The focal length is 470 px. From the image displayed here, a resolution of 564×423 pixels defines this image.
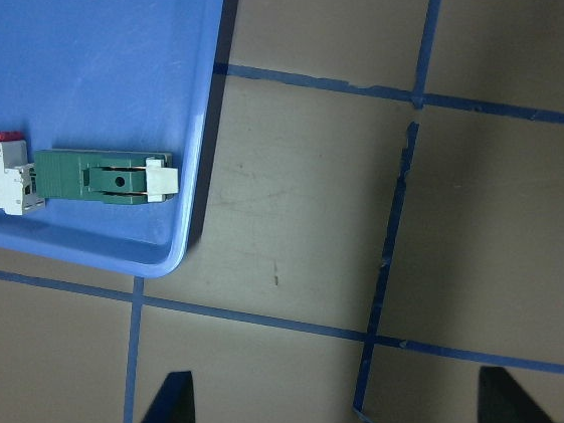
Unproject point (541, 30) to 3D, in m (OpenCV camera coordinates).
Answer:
(0.221, -0.154, 0.387)

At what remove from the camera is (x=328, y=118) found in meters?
0.422

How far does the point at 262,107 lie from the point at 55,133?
20.2 cm

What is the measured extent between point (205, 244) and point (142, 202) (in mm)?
77

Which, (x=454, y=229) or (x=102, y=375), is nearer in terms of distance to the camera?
(x=454, y=229)

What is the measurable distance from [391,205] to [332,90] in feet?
0.391

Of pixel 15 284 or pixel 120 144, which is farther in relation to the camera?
pixel 15 284

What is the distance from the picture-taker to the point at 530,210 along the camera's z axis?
421mm

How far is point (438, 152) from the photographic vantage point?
0.418 metres

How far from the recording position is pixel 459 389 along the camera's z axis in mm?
468

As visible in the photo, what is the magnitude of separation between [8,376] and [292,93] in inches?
17.09

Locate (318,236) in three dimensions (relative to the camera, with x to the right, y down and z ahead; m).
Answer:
(0.035, 0.024, 0.448)

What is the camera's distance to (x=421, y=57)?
0.402 metres

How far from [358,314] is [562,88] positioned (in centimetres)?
27.7

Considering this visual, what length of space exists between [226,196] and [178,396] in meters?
0.326

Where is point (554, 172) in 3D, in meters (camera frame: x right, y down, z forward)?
(0.246, -0.035, 0.411)

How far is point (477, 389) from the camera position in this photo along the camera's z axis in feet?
1.528

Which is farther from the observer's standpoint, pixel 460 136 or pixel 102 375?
pixel 102 375

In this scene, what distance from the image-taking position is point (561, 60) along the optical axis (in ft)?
1.280

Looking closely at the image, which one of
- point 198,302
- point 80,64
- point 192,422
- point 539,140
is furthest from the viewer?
point 198,302

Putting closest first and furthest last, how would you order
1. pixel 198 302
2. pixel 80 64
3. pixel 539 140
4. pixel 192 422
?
pixel 192 422 < pixel 539 140 < pixel 80 64 < pixel 198 302

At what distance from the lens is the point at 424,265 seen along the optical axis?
0.443m

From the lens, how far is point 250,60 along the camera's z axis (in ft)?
1.373
